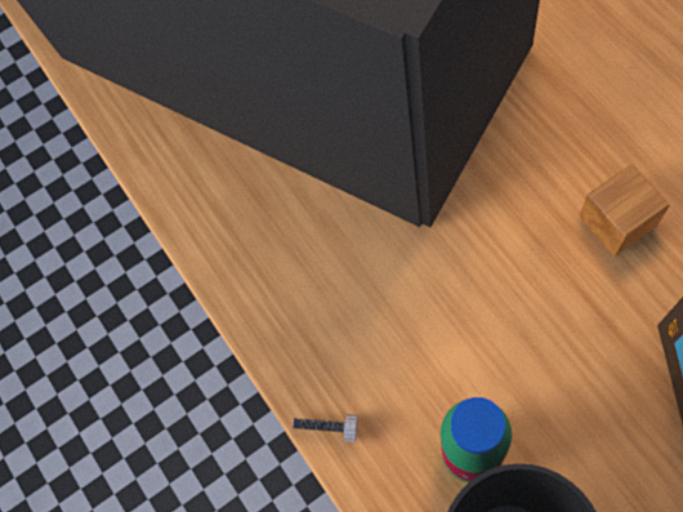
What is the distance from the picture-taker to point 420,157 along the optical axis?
20.35 inches

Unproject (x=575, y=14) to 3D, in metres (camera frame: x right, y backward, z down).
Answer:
(0.199, -0.672, -0.205)

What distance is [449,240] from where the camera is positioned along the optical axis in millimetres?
615

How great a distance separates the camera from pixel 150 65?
2.030ft

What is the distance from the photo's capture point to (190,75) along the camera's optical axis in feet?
1.95

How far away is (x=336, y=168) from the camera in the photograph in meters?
0.60

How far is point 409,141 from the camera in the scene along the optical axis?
49.6 cm

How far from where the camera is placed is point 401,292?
605 mm

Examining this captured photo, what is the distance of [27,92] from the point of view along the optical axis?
1751 mm
